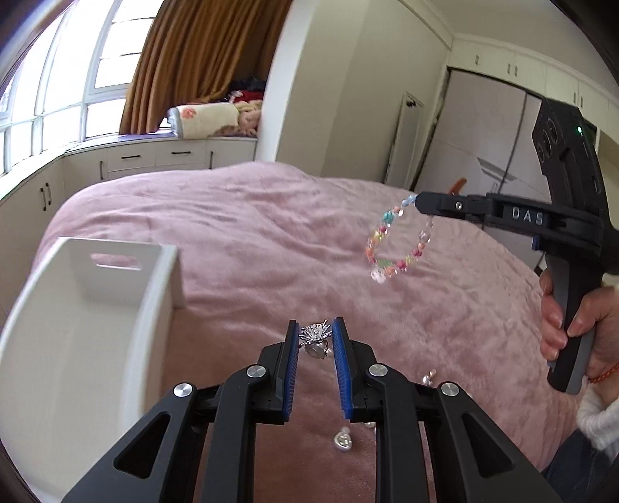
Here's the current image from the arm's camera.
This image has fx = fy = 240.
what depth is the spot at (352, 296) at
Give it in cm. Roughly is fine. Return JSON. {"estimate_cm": 38}
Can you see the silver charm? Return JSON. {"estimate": true}
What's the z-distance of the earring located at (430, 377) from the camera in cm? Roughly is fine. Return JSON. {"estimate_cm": 28}
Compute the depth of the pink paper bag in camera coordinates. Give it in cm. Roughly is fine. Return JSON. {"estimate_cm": null}
